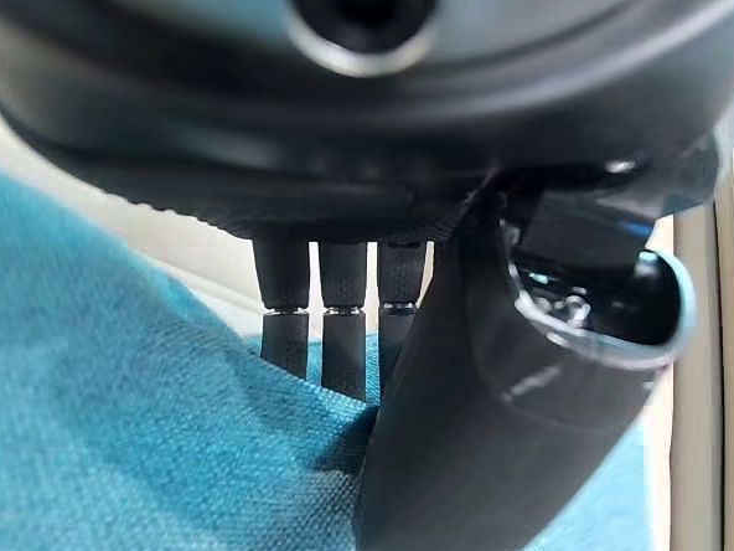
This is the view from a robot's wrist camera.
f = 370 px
[INFO] the spot at pixel (433,402) camera depth: 81 millimetres
[INFO] camera depth of the spot at pixel (394,488): 93 millimetres
[INFO] Distance (the spot at pixel (37,390), the spot at pixel (559,336)): 151 millimetres
[INFO] camera depth of the spot at pixel (37,390): 123 millimetres
[INFO] estimated 3D distance, the spot at pixel (291,152) to the spot at pixel (433,402): 57 millimetres
[INFO] camera depth of the spot at pixel (559,336): 61 millimetres
